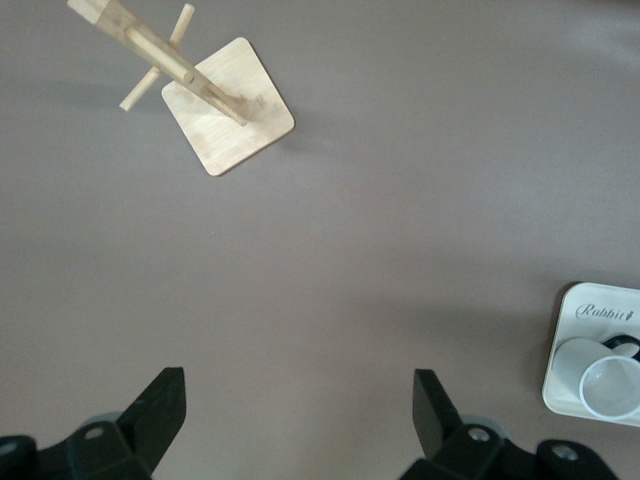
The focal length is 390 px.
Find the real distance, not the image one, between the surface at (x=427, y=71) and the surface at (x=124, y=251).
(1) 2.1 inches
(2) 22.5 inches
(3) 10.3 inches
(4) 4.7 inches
2
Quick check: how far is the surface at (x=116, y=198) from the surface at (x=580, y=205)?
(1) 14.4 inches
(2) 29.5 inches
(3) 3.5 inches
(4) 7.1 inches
2
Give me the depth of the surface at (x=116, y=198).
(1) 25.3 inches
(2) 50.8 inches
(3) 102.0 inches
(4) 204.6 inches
1
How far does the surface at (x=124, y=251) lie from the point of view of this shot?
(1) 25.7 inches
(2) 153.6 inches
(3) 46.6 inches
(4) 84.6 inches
1
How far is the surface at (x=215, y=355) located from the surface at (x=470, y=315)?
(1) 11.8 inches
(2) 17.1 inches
2
